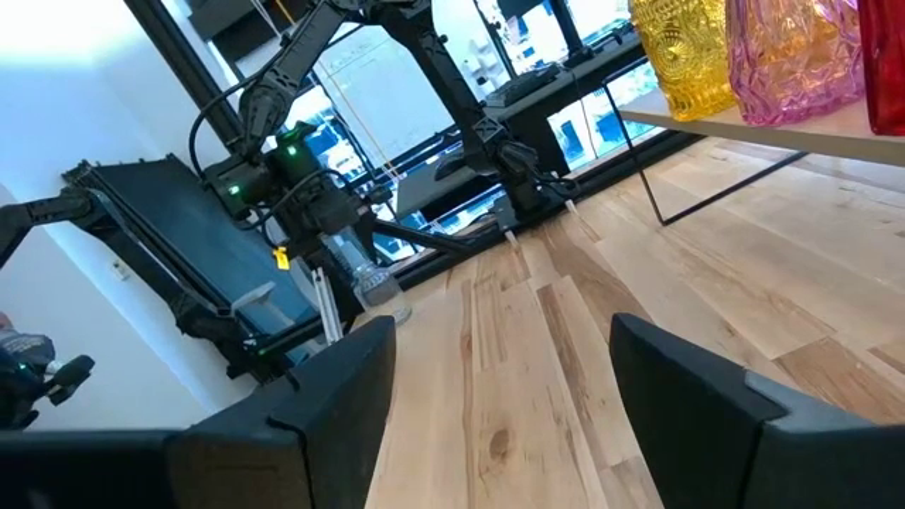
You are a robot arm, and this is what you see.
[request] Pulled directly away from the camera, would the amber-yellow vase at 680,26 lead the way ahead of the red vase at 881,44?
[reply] yes
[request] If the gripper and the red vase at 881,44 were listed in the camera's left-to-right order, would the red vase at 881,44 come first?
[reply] no
